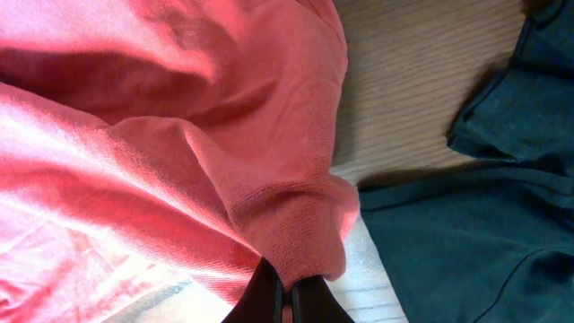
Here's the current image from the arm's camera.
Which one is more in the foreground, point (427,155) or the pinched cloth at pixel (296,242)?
pinched cloth at pixel (296,242)

